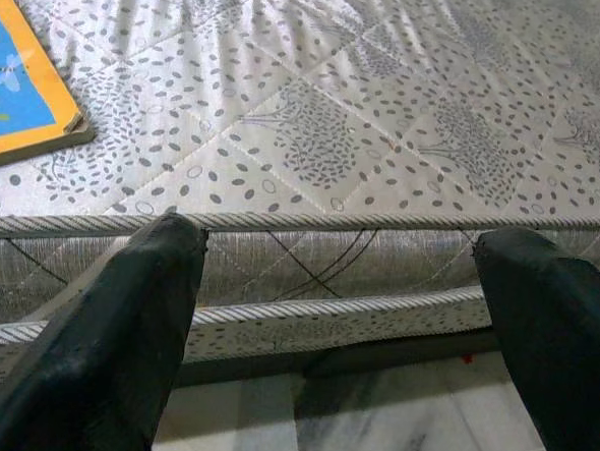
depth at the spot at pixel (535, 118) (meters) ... 0.40
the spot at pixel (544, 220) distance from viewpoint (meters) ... 0.32
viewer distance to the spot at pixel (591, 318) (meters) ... 0.06
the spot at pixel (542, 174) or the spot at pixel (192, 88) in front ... spot at pixel (192, 88)
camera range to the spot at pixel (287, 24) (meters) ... 0.38
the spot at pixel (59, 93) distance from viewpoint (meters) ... 0.27
